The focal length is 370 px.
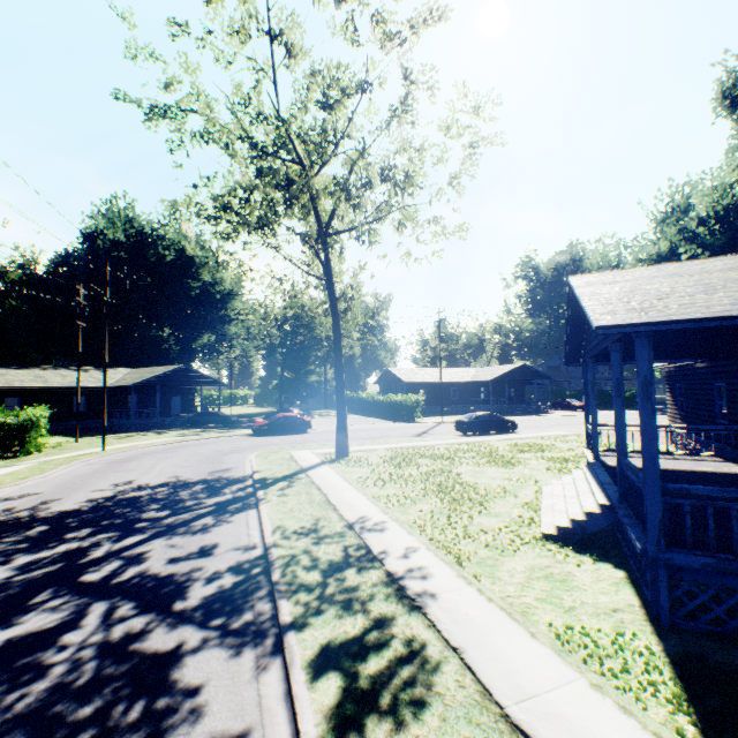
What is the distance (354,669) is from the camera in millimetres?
4617

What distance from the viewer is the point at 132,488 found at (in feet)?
46.2

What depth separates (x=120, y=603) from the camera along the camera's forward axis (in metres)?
6.35

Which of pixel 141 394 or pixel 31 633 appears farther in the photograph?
pixel 141 394

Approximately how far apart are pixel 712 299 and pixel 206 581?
32.6 feet

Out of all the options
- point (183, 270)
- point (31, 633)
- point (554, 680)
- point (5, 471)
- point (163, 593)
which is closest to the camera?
point (554, 680)

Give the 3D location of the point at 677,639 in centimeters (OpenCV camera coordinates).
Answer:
(434, 380, 519)

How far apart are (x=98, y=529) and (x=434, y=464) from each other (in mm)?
12758

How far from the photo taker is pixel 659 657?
15.8 ft

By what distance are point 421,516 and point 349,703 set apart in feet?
21.4

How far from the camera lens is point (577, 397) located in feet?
194

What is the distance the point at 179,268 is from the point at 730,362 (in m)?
65.6

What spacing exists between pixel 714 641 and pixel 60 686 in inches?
340

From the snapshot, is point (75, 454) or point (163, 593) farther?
point (75, 454)

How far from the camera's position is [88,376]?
1528 inches

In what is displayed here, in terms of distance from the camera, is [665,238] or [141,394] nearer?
[665,238]

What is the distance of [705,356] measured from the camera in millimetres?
12875

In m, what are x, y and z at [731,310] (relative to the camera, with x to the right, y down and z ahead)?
(4.90, -0.79, 4.98)

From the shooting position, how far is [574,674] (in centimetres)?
448

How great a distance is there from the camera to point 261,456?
20.0 metres

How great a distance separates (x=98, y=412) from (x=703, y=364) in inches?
1892

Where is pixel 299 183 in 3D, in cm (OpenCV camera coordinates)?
(-297, -787, 1569)

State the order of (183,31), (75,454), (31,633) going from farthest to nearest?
(75,454)
(183,31)
(31,633)
